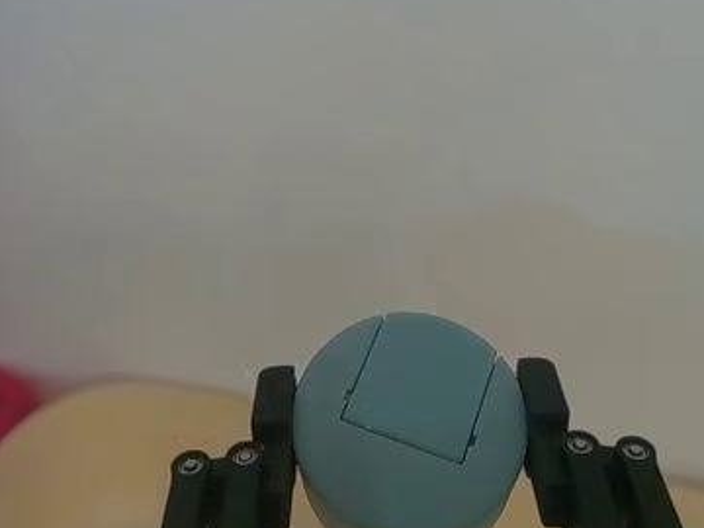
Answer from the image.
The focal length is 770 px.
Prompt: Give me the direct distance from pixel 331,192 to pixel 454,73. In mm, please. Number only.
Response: 64

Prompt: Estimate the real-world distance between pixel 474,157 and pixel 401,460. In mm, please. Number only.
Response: 128

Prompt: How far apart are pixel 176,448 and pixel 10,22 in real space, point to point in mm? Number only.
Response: 197

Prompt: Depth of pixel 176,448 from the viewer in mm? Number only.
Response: 357

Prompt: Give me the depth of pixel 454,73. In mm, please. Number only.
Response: 235

